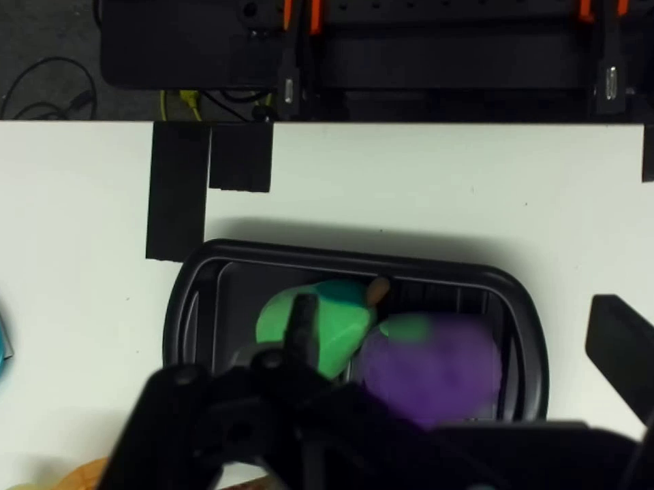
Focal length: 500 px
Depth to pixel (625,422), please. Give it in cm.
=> 30.7 cm.
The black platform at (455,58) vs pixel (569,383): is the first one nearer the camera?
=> No.
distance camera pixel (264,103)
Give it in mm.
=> 466 mm.
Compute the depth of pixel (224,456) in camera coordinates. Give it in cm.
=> 11.4 cm.
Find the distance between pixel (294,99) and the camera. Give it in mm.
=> 362 mm.
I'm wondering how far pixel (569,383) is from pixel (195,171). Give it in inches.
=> 12.0 in.
